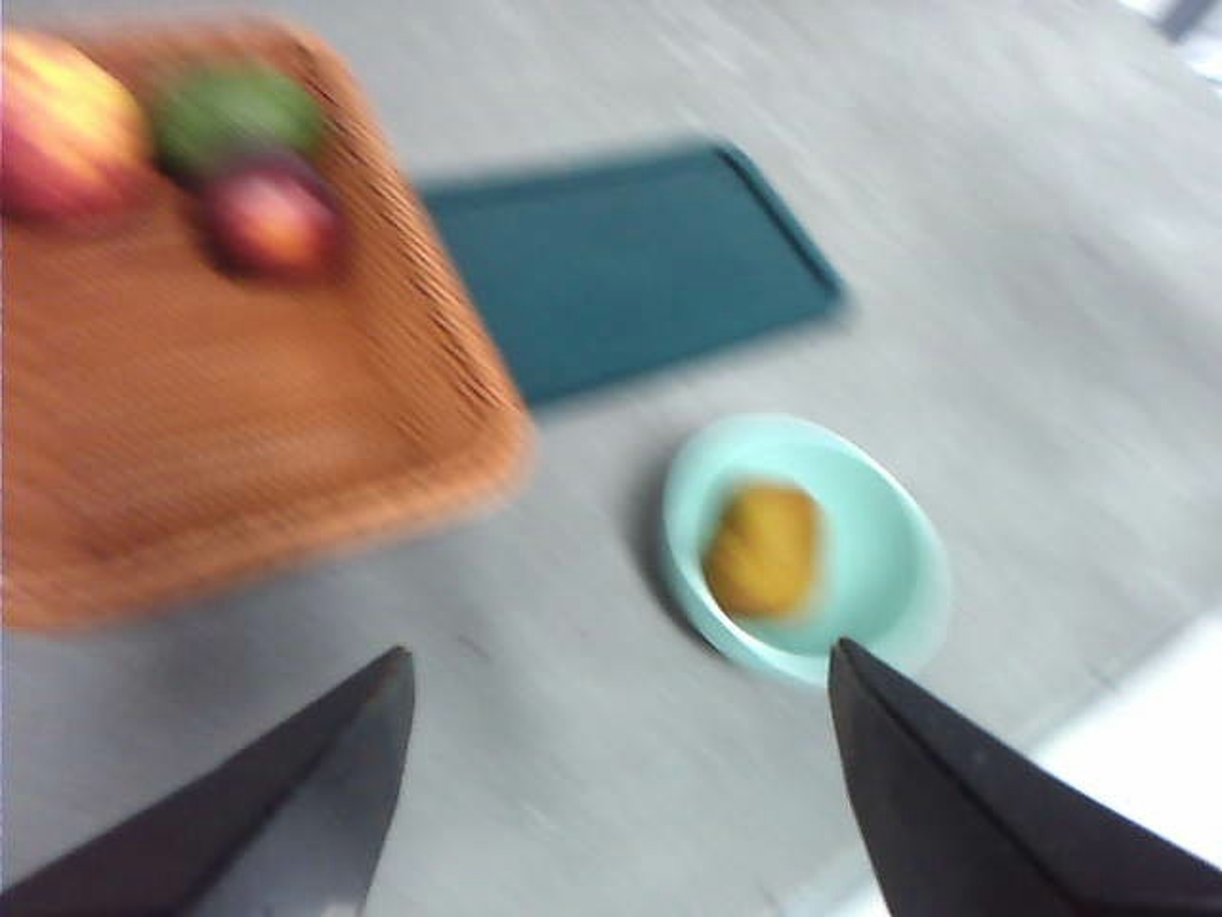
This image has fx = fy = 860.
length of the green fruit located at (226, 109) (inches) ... 3
